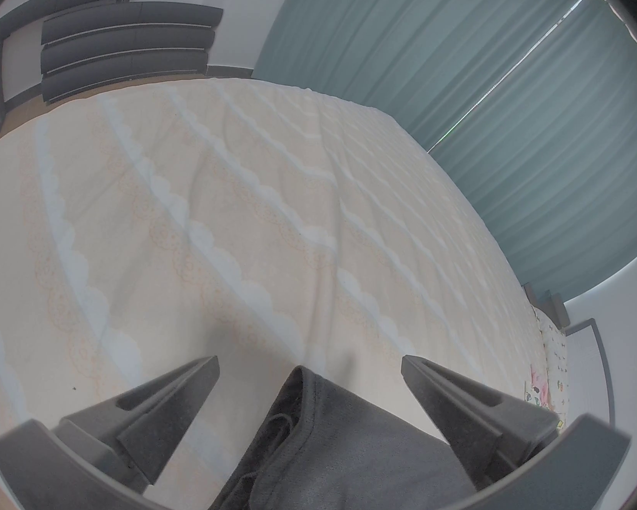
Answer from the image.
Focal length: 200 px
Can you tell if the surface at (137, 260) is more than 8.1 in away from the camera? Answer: Nope.
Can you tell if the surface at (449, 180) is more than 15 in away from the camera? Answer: Yep.
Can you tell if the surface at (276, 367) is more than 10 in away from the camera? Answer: Nope.
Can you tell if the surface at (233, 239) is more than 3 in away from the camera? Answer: Yep.
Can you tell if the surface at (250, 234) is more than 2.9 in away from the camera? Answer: Yep.
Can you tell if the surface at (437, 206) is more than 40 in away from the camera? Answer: Nope.
